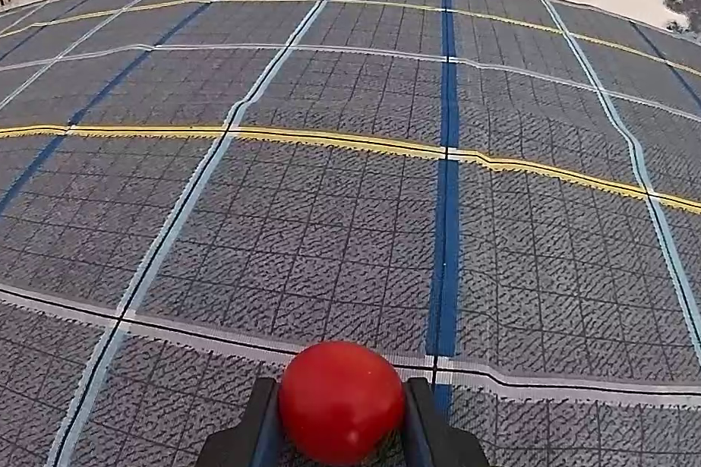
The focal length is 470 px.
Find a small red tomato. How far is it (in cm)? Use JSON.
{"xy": [342, 401], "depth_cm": 10.4}
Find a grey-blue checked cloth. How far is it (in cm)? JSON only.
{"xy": [421, 215], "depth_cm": 17.6}
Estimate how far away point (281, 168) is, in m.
0.196
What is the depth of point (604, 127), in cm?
22.5
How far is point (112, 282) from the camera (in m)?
0.156
